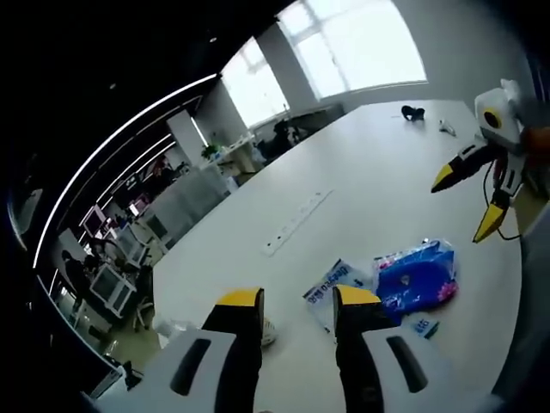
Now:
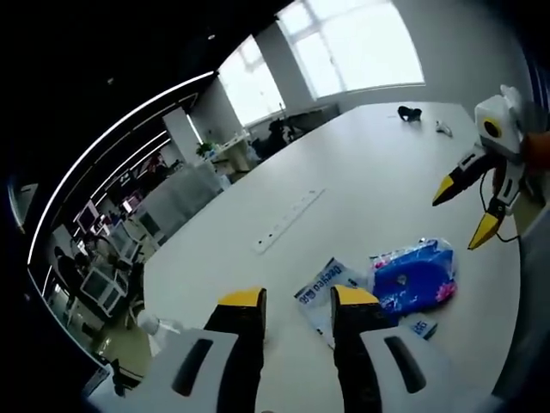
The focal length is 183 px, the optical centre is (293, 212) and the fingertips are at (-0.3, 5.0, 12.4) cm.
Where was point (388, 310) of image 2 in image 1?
[391, 308]
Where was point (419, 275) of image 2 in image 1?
[422, 275]
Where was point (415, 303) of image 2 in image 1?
[418, 302]
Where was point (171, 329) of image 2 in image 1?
[184, 331]
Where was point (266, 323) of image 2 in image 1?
[269, 323]
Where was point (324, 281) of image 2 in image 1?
[331, 282]
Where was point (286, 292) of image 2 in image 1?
[295, 293]
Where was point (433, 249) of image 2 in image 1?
[435, 249]
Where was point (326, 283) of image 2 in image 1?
[332, 283]
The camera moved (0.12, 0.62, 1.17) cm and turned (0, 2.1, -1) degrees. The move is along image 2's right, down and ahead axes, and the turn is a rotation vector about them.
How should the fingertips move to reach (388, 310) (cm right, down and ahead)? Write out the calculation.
In image 1: (391, 308)
Lens distortion: too large to triangulate
Depth by eye ≈ 19.7 cm
Right of the camera ≈ 12.9 cm
Down from the camera ≈ 13.3 cm
From the fingertips = (right, down, depth) − fingertips = (12.9, 13.3, 19.7) − (-0.3, 5.0, 12.4) = (13.2, 8.3, 7.3) cm
Would closing now pinch that exact spot? no
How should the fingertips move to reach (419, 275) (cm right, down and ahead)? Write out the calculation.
In image 1: (422, 275)
Lens distortion: too large to triangulate
Depth by eye ≈ 20.2 cm
Right of the camera ≈ 18.0 cm
Down from the camera ≈ 9.0 cm
From the fingertips = (right, down, depth) − fingertips = (18.0, 9.0, 20.2) − (-0.3, 5.0, 12.4) = (18.3, 4.0, 7.8) cm
Would closing now pinch that exact spot? no
